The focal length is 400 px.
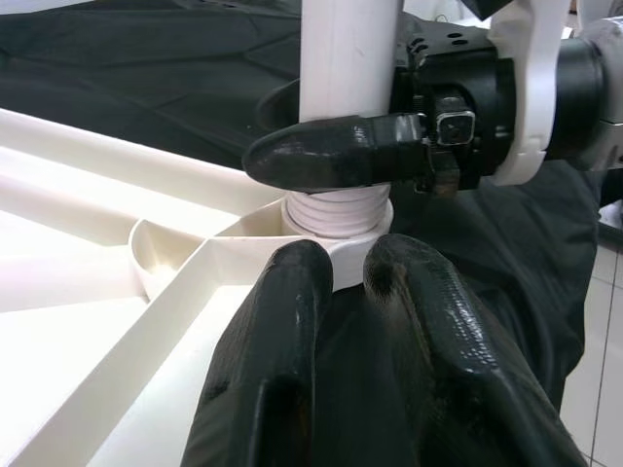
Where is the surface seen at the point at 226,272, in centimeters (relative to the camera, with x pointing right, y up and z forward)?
(-3.8, -1.7, 17.1)

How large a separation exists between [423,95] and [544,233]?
0.540 ft

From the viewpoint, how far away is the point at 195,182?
0.199 metres

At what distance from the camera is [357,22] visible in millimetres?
128

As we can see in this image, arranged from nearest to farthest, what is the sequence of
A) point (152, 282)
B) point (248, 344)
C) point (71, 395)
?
point (248, 344) < point (71, 395) < point (152, 282)

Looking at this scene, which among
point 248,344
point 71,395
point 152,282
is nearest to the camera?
point 248,344

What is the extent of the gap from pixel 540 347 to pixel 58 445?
210 millimetres

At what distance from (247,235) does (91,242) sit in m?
0.090

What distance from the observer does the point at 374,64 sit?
0.137 metres

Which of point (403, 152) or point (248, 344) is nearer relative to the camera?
point (248, 344)

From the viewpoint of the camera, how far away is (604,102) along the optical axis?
0.136 metres

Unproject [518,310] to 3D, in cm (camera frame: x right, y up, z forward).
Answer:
(11.1, -4.3, 21.4)

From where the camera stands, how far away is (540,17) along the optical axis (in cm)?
12.1

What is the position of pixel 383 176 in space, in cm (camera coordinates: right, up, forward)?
(2.5, 2.0, 14.2)

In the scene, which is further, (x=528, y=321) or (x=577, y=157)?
(x=528, y=321)

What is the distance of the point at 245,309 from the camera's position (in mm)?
71

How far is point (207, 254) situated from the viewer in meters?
0.163

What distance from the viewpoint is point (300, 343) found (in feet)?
0.207

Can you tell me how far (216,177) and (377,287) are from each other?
127 millimetres

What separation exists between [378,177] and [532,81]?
0.057 meters

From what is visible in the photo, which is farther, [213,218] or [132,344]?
[213,218]

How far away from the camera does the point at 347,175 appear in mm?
138

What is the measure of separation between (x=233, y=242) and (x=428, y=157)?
84mm
